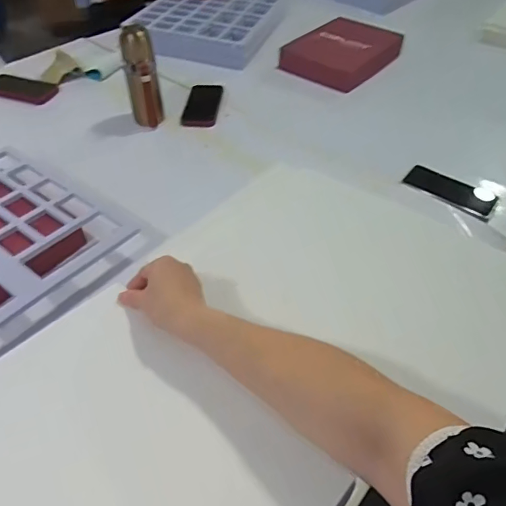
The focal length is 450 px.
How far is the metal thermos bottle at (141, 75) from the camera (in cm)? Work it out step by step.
Opposite edges: (133, 23), (150, 128)
Actual size across the view ≈ 21.6 cm
Apparent size = √((150 - 133)² + (128 - 23)²) = 106 px
Depth = focal length · actual size / apparent size = 450 · 21.6 / 106 = 91.7 cm
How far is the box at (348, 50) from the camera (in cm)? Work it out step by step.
Opposite edges: (278, 66), (403, 35)
Actual size across the view ≈ 33.7 cm
Apparent size = √((403 - 278)² + (66 - 35)²) = 129 px
Depth = focal length · actual size / apparent size = 450 · 33.7 / 129 = 117.6 cm
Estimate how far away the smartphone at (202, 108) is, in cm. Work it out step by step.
Opposite edges: (180, 124), (222, 87)
Actual size across the view ≈ 12.7 cm
Apparent size = √((222 - 180)² + (124 - 87)²) = 56 px
Depth = focal length · actual size / apparent size = 450 · 12.7 / 56 = 102.1 cm
